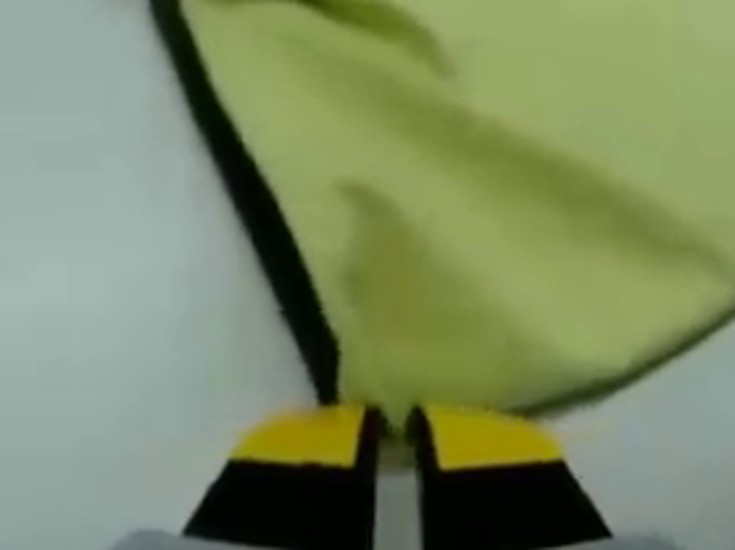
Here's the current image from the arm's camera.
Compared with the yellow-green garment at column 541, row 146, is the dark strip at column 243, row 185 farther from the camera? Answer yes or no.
no
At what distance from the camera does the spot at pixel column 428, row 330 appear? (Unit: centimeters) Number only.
14.4
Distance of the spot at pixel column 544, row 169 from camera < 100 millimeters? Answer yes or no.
no
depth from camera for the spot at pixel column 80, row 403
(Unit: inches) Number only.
4.8
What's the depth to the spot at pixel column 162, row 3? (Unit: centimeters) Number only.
16.7
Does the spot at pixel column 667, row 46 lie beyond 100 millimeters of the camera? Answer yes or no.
yes
